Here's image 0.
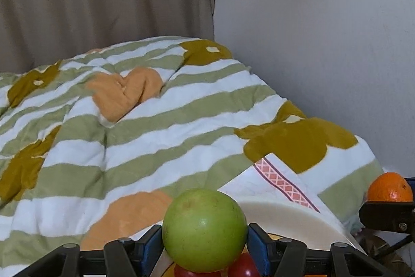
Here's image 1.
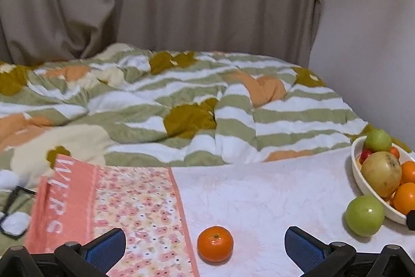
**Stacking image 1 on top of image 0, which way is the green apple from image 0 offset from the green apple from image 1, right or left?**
left

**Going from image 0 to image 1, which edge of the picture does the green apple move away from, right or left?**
left

